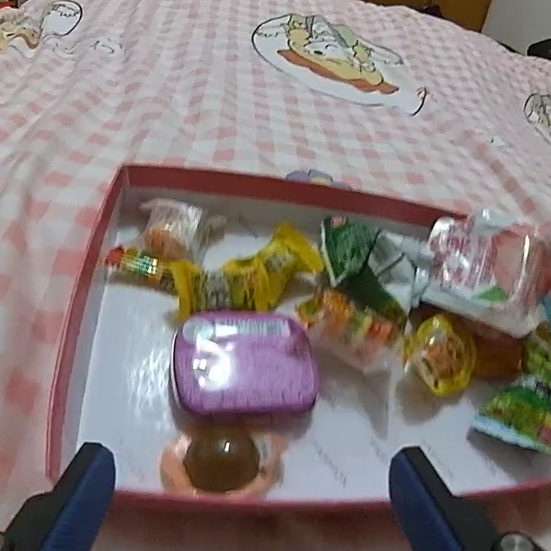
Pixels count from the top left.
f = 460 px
If this image were rotated a full 360 degrees, on which side of the green packet near column 354, row 261 would the pink pouch be, right or left?
[a] right [b] left
[a] right
In a mirrored copy of the camera image, which side of the green packet near column 354, row 261 would the pink pouch appear on: right or left?
[a] right [b] left
[b] left
